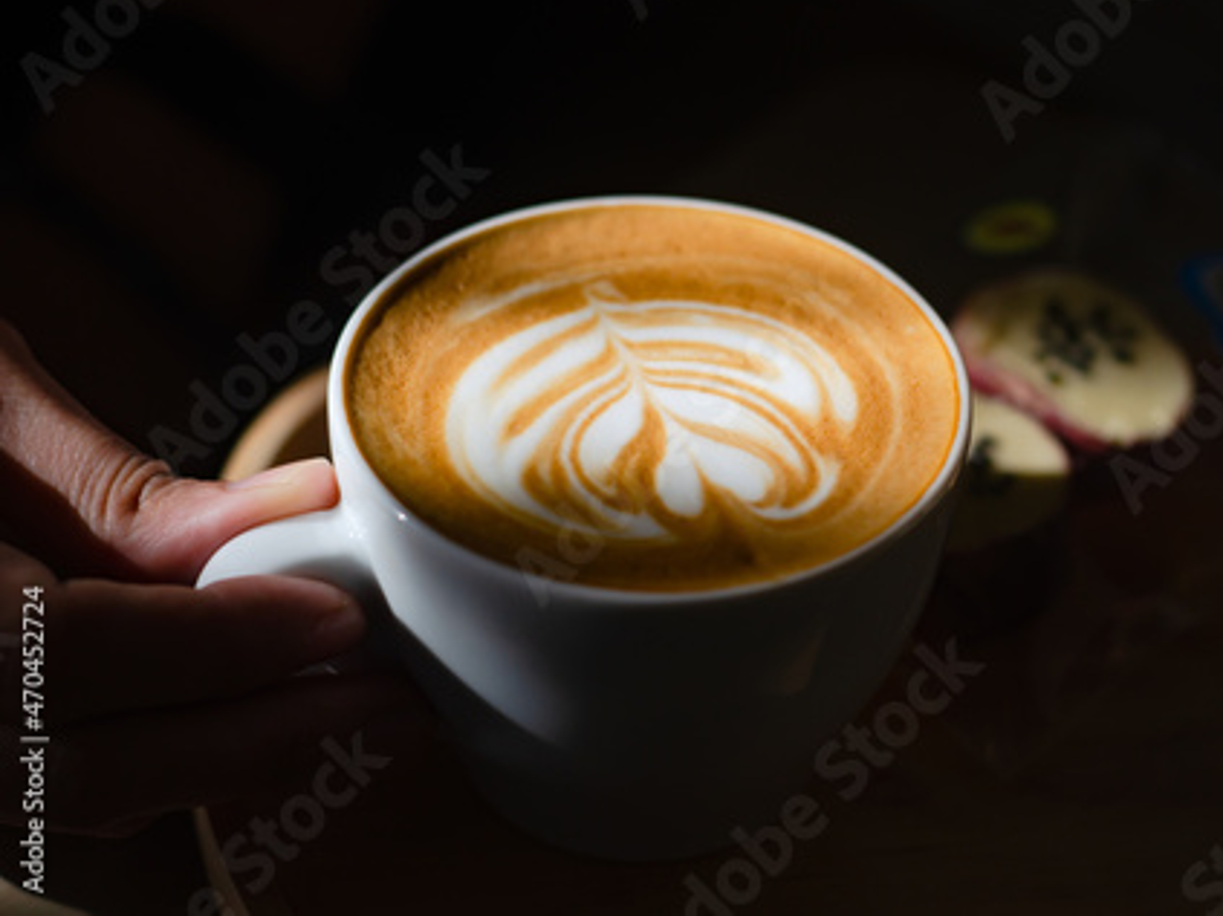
how long is the cup rim
[A] 409 mm
[B] 100 mm
[C] 827 mm
[D] 203 mm
Answer: [B] 100 mm
Edge to edge, how wide is the white ceramic cup?
[A] 49 mm
[B] 102 mm
Answer: [B] 102 mm
